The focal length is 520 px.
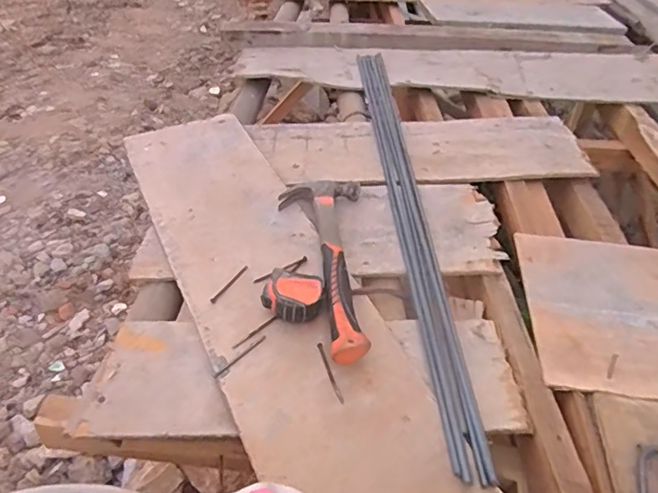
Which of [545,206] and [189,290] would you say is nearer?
[189,290]

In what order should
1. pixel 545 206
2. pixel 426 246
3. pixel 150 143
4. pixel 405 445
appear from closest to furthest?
pixel 405 445 → pixel 426 246 → pixel 545 206 → pixel 150 143

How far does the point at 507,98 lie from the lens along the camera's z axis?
3.705 feet

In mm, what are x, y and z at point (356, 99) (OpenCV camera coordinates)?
(58, -314, 1112)

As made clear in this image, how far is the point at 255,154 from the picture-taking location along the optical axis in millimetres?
895

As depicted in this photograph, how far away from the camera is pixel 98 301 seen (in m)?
1.904

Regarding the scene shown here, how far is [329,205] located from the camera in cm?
76.8

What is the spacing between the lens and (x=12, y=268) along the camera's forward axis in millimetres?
1999

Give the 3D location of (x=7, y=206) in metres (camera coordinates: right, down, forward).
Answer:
(-1.431, -0.177, 2.237)

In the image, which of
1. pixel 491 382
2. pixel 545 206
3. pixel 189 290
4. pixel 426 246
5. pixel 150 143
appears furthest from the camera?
pixel 150 143

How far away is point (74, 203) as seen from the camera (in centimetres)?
234.1

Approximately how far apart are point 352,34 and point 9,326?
5.037 ft

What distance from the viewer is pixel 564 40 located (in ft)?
4.284

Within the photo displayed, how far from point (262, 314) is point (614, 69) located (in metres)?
1.044

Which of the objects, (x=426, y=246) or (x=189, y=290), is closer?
(x=189, y=290)

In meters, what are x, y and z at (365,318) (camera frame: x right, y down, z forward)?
(0.043, 0.086, 0.626)

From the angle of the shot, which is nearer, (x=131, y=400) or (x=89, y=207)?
(x=131, y=400)

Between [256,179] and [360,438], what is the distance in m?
0.463

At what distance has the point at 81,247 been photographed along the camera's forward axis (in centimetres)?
210.9

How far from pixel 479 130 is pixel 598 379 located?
1.772 ft

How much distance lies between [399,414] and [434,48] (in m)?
0.985

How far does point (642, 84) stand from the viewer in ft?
3.869

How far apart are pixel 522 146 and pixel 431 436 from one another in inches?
23.86
